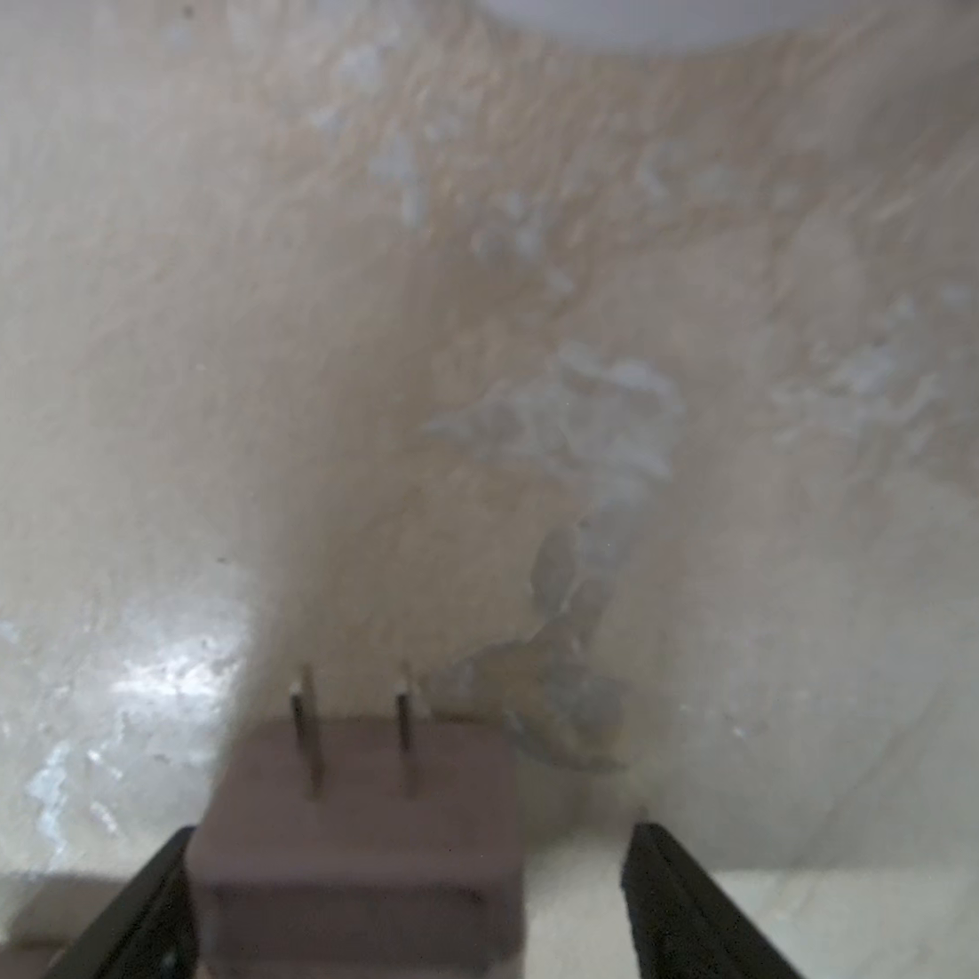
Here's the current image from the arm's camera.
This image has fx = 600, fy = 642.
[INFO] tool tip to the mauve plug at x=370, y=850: 2.7 cm
